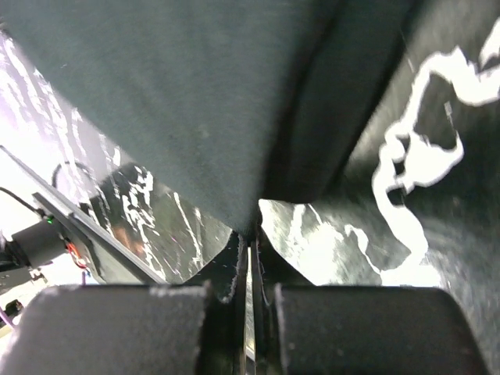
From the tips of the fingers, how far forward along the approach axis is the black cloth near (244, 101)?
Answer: Looking down the gripper's axis, the fingertips are behind the black cloth near (244, 101) by 3.5 centimetres.
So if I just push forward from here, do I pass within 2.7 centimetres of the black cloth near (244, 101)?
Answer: no
